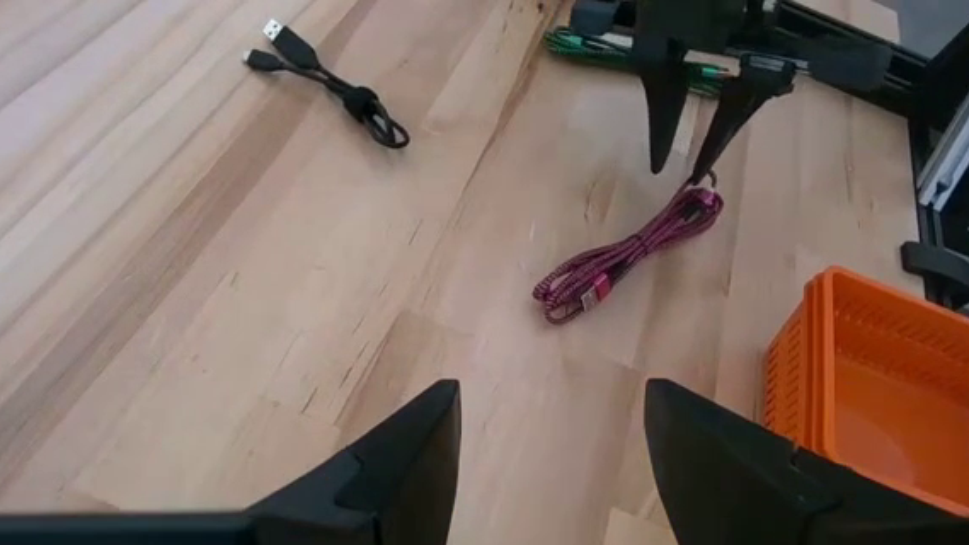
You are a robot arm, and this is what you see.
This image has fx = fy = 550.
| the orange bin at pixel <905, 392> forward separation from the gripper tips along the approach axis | 0.198 metres. |
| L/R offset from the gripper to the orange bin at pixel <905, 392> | Right 0.230 metres. |
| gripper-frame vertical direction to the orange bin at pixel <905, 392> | Down. |
